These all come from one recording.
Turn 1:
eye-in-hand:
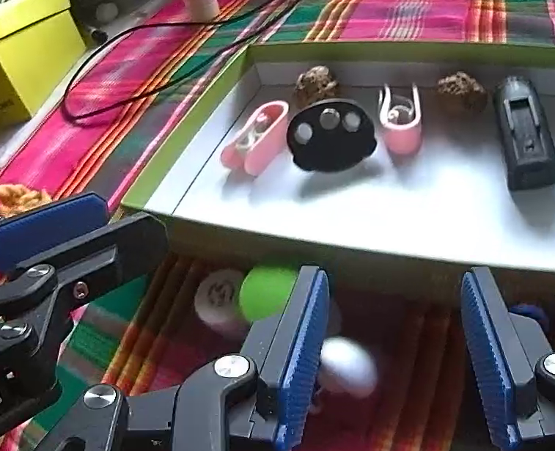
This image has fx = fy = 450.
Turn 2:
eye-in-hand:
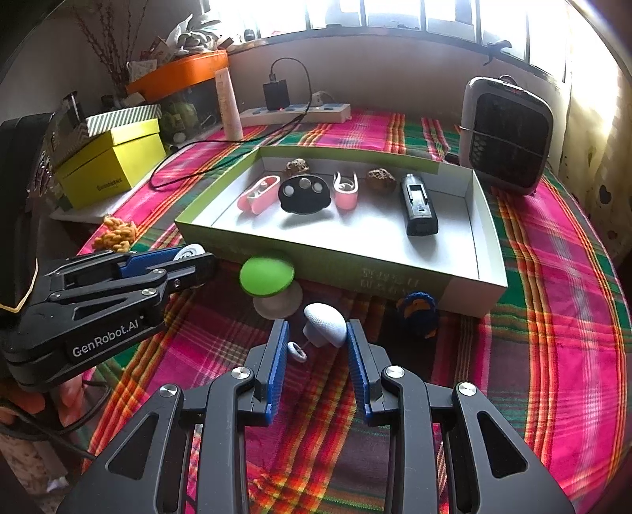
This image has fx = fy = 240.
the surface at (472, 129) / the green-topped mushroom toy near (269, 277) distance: 266 mm
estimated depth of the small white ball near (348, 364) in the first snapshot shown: 149 mm
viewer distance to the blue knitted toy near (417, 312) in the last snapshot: 124 mm
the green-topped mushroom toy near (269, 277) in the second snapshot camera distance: 136 mm
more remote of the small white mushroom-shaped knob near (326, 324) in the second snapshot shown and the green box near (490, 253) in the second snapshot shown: the green box
